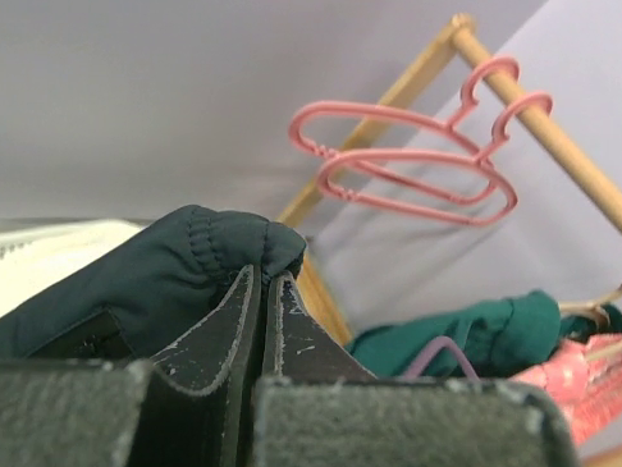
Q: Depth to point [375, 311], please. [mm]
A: 1074 millimeters or so.
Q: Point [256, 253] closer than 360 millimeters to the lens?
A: yes
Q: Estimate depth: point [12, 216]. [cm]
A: It's 72.3 centimeters away.
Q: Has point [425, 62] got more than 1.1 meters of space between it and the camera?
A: no
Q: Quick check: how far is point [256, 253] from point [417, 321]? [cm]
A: I get 38.1 centimeters.
